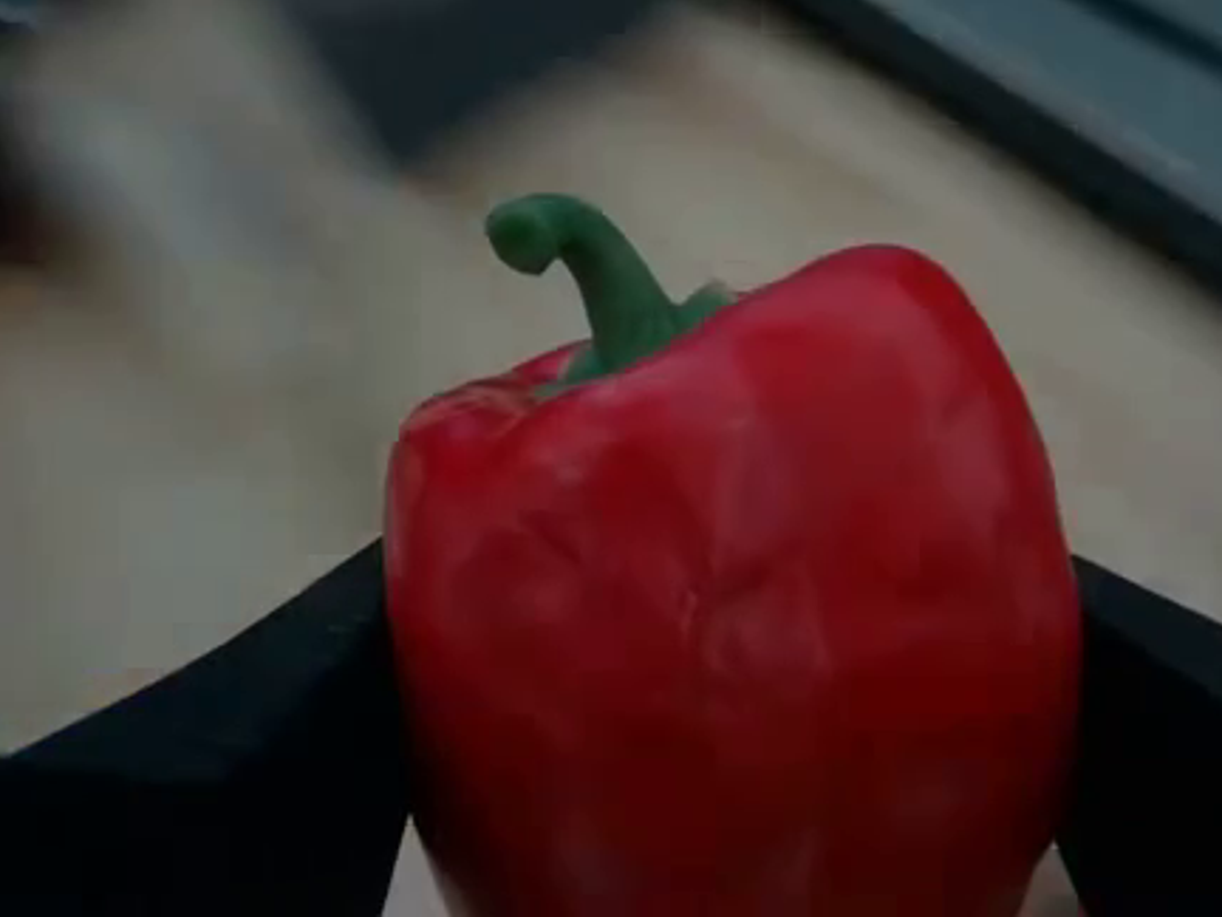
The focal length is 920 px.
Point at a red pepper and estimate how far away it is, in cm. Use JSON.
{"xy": [734, 592], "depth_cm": 6.9}
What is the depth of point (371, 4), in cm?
43.9
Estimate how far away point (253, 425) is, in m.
0.338
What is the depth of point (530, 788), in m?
0.073
